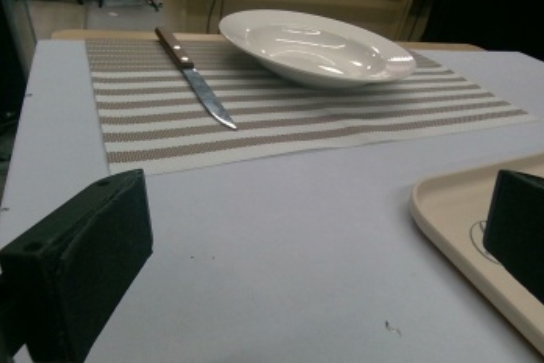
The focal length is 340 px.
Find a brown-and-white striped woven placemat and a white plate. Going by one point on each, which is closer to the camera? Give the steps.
Brown-and-white striped woven placemat: pixel (164, 138), depth: about 23.3 cm
White plate: pixel (321, 52), depth: about 41.7 cm
Depths: 23.3 < 41.7
Closer: brown-and-white striped woven placemat
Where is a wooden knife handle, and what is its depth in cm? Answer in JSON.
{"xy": [172, 46], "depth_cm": 34.4}
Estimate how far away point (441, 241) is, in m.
0.182
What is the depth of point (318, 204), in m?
0.207
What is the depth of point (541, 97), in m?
0.458
